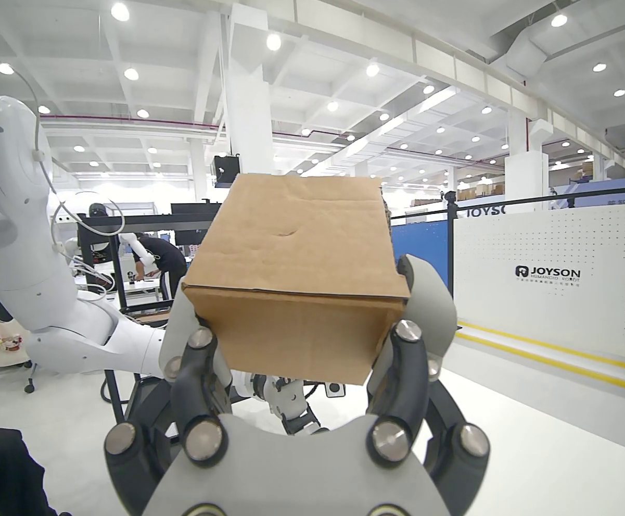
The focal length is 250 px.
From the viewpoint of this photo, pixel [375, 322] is 91mm away.
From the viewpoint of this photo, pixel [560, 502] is 293mm away.
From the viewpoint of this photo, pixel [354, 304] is 87mm away.
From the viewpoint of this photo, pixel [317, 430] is 354mm away.
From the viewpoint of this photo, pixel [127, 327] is 403mm away.
